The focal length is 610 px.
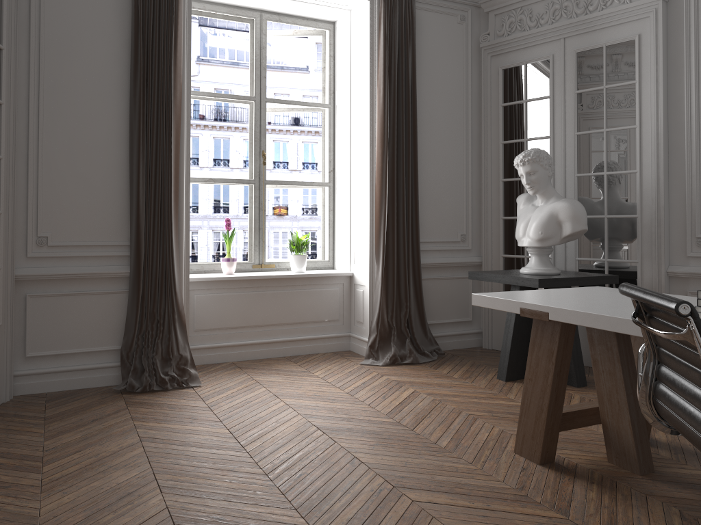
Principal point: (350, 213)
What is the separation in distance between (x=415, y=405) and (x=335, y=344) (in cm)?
166

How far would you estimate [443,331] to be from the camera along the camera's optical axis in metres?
5.37

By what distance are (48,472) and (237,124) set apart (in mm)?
6007

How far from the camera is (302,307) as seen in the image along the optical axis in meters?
5.16

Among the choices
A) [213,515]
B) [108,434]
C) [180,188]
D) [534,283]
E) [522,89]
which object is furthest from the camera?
[522,89]

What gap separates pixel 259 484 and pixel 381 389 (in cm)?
160

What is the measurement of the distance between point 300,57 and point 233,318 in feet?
15.5

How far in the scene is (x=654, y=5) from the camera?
14.4 feet

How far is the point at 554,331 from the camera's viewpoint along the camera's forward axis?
2693 millimetres

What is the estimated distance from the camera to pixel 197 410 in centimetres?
358

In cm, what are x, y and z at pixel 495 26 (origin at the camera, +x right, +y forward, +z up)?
(130, 541, 168)

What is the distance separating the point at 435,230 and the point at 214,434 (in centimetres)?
282

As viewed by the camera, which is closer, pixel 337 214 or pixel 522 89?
pixel 522 89

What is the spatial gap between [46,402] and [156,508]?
5.87 ft

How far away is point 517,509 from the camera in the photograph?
7.64ft

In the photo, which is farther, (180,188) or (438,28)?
(438,28)

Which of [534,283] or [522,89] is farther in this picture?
[522,89]

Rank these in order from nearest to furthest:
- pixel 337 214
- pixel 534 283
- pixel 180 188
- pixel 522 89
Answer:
pixel 534 283
pixel 180 188
pixel 522 89
pixel 337 214

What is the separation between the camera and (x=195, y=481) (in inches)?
102

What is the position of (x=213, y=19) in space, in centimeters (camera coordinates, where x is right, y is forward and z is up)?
(-184, 810, 260)

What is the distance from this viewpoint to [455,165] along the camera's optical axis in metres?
5.46

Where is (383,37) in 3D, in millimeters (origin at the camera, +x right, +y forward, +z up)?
(272, 5055, 1474)

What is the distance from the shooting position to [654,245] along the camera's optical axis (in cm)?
436
